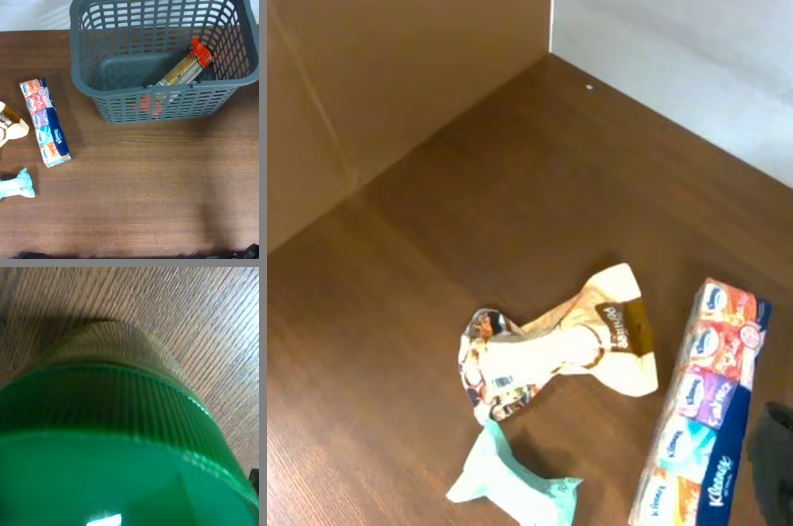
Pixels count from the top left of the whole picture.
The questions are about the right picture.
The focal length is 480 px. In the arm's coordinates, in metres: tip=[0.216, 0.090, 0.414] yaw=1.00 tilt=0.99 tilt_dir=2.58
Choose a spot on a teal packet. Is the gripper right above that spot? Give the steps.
Teal packet: pixel (515, 483)
Where the gripper would land: (525, 521)
Offset right in the image ≈ -0.010 m
Offset up in the image ≈ 0.030 m
Image right, in the arm's axes = (cos(yaw), sin(yaw)) = (cos(1.00), sin(1.00)) = (0.540, 0.841)
Image up, in the arm's axes = (-sin(yaw), cos(yaw)) = (-0.841, 0.540)
Move = offset right × image right + offset up × image up = -0.010 × (0.540, 0.841) + 0.030 × (-0.841, 0.540) = (-0.031, 0.008) m
Target = tip + move = (0.216, 0.090) + (-0.031, 0.008) = (0.185, 0.098) m
Length of the move = √((-0.031)² + 0.008²) = 0.032 m
Lined up (within 0.02 m)? 0.032 ≥ 0.02, so no
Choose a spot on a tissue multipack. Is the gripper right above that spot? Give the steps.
Tissue multipack: pixel (706, 402)
Where the gripper would land: (525, 521)
Offset right in the image ≈ 0.177 m
Offset up in the image ≈ 0.103 m
Image right, in the arm's axes = (cos(yaw), sin(yaw)) = (cos(1.00), sin(1.00)) = (0.540, 0.841)
Image up, in the arm's axes = (-sin(yaw), cos(yaw)) = (-0.841, 0.540)
Move = offset right × image right + offset up × image up = 0.177 × (0.540, 0.841) + 0.103 × (-0.841, 0.540) = (0.009, 0.204) m
Target = tip + move = (0.216, 0.090) + (0.009, 0.204) = (0.225, 0.294) m
Length of the move = √(0.009² + 0.204²) = 0.204 m
Lined up (within 0.02 m)? 0.204 ≥ 0.02, so no
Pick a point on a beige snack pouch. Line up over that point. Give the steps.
Beige snack pouch: pixel (564, 342)
Where the gripper would land: (525, 521)
Offset right in the image ≈ 0.042 m
Offset up in the image ≈ 0.173 m
Image right, in the arm's axes = (cos(yaw), sin(yaw)) = (cos(1.00), sin(1.00)) = (0.540, 0.841)
Image up, in the arm's axes = (-sin(yaw), cos(yaw)) = (-0.841, 0.540)
Move = offset right × image right + offset up × image up = 0.042 × (0.540, 0.841) + 0.173 × (-0.841, 0.540) = (-0.123, 0.129) m
Target = tip + move = (0.216, 0.090) + (-0.123, 0.129) = (0.093, 0.219) m
Length of the move = √((-0.123)² + 0.129²) = 0.178 m
Lined up before moving (within 0.02 m)? 0.178 ≥ 0.02, so no
